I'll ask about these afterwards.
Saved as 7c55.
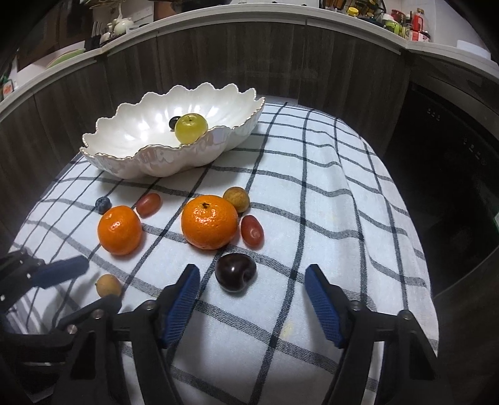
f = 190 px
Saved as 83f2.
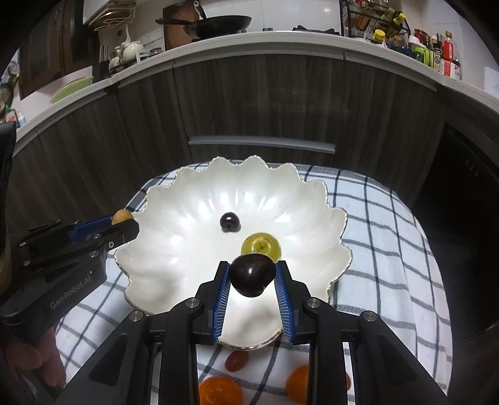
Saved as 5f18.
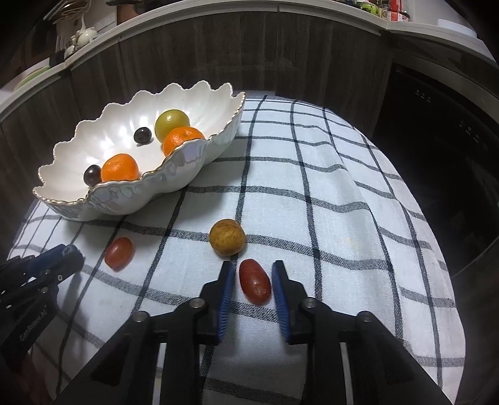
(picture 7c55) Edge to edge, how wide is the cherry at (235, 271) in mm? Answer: about 29 mm
